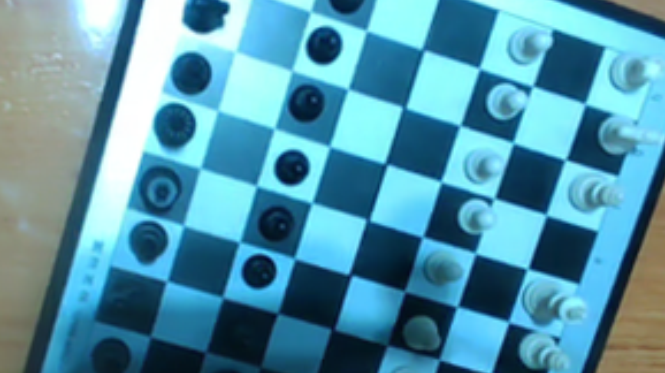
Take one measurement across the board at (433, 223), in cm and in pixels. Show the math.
True size ≈ 21.9 cm
Edges: (96, 128), (627, 278)
Apparent size = √((627 − 96)² + (278 − 128)²) = 552 px
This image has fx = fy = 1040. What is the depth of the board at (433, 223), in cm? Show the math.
Depth = focal length × true size ÷ apparent size = 1040 × 21.9 ÷ 552 = 41.3 cm
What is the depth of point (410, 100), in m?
0.397
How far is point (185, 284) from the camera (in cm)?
39.8
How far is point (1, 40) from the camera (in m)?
0.390
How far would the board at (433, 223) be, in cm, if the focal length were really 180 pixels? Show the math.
Depth = focal length × true size ÷ apparent size = 180 × 21.9 ÷ 552 = 7.1 cm
